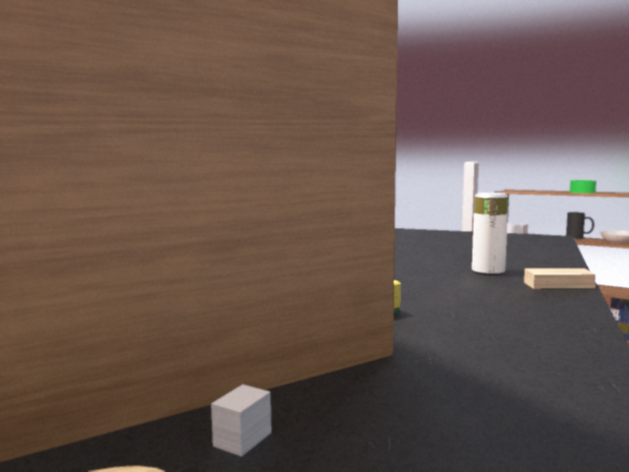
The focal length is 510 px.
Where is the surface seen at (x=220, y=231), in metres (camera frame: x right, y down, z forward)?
(-0.073, -0.003, 0.399)

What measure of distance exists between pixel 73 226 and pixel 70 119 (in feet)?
0.230

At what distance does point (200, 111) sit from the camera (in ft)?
1.243

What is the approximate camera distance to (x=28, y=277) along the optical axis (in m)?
0.332

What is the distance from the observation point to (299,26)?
413 mm

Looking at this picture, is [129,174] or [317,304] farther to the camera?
[317,304]

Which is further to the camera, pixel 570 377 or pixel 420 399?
pixel 570 377

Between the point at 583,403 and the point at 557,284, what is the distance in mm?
389

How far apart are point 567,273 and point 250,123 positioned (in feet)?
1.893

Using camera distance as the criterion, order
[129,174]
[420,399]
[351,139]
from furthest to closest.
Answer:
[351,139] → [420,399] → [129,174]

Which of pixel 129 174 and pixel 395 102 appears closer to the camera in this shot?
pixel 129 174

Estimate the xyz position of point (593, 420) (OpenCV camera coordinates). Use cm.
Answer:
(20.8, 13.7, 38.2)

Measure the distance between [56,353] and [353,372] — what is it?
249 mm

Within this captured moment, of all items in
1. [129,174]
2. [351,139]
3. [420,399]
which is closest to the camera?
[129,174]

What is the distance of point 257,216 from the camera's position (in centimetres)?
41.4

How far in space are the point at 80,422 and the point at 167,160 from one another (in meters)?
0.194

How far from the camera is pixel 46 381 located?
1.132ft

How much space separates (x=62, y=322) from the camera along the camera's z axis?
1.135 feet

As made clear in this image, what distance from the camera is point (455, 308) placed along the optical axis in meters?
0.668

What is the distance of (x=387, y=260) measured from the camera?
0.494m

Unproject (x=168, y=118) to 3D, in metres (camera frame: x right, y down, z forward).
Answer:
(-0.105, -0.084, 0.367)

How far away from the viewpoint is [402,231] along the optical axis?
1363 millimetres

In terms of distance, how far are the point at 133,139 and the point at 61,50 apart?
6.8cm
